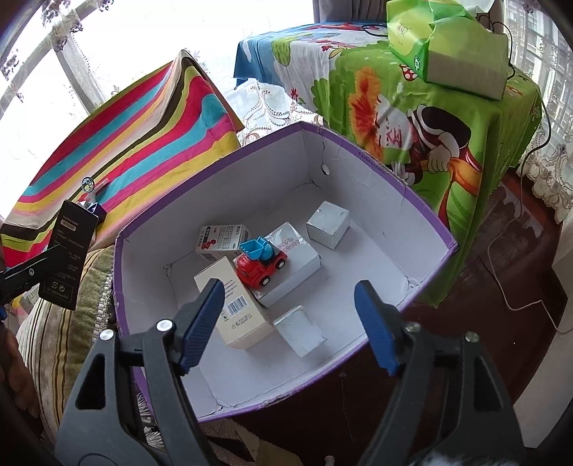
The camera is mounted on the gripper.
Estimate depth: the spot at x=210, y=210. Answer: about 29.3 cm
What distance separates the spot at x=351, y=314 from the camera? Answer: about 23.5 cm
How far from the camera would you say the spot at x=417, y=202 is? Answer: about 17.5 cm
